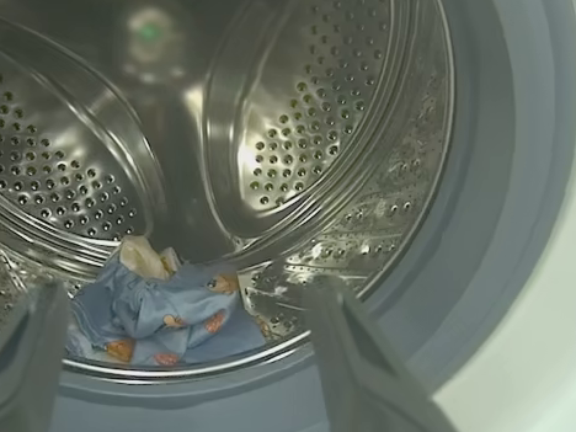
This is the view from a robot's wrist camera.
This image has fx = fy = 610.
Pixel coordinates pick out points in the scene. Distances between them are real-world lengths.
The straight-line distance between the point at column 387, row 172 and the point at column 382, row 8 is 151 millimeters.
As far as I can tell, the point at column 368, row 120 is 605 millimeters from the camera.
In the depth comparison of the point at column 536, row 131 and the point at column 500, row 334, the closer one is the point at column 536, row 131.
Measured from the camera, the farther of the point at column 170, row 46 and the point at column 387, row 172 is the point at column 387, row 172.
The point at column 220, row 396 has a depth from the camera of 350 millimeters.
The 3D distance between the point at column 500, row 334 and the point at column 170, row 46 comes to 346 millimeters.
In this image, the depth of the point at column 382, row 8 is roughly 552 millimeters.
